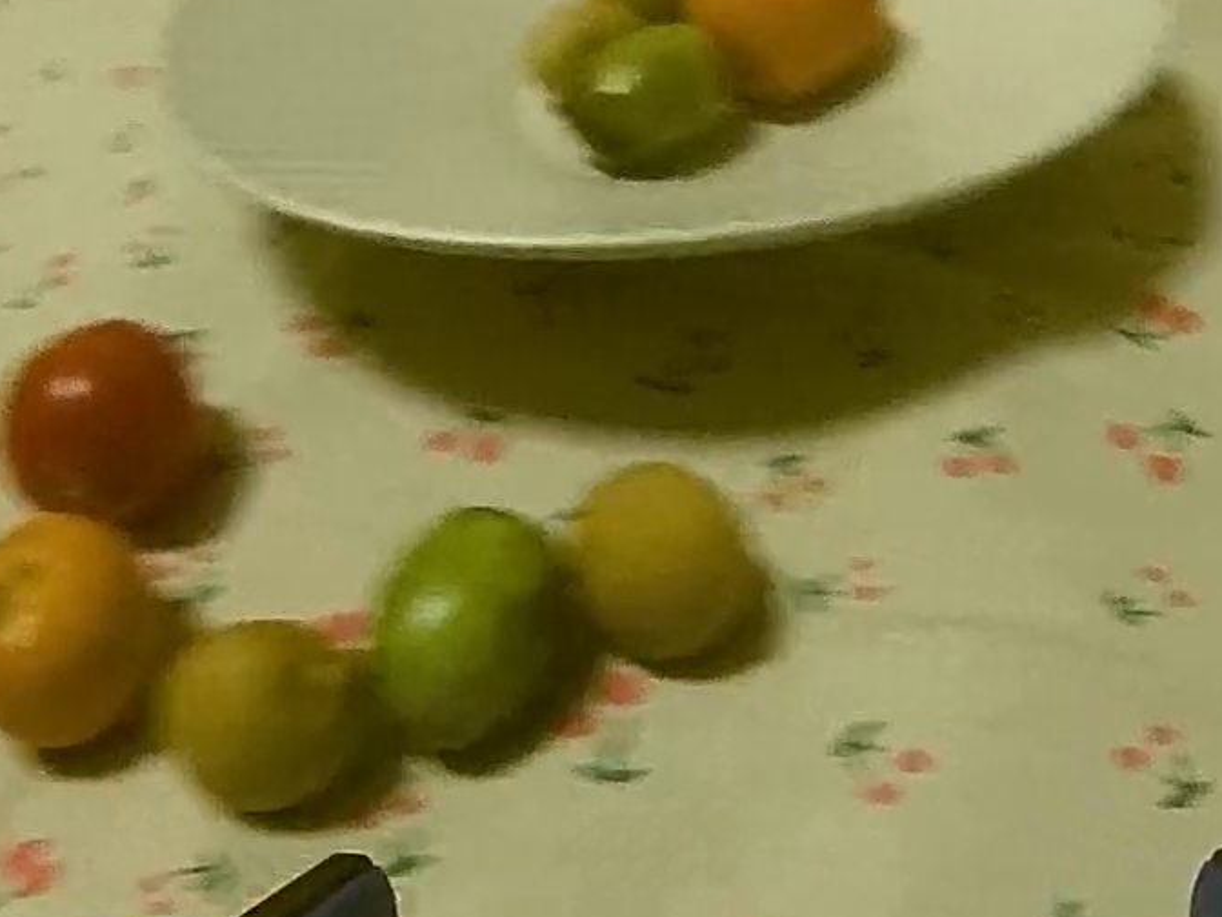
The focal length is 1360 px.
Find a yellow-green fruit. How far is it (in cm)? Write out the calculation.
Pixel: (668, 577)
Edge pixels: (616, 473), (706, 652)
Span in pixels = √((706 - 616)² + (652 - 473)²) = 200 px
Physical span ≈ 2.8 cm
Depth = focal length × physical span / span in pixels = 1360 × 2.8 / 200 = 19.0 cm
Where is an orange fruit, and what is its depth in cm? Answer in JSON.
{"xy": [790, 2], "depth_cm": 26.6}
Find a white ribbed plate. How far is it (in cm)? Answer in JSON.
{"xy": [344, 60], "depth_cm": 27.3}
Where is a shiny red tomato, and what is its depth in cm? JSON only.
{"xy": [102, 430], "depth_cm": 19.5}
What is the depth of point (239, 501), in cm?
21.6
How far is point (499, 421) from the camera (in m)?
0.229
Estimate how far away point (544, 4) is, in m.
0.307
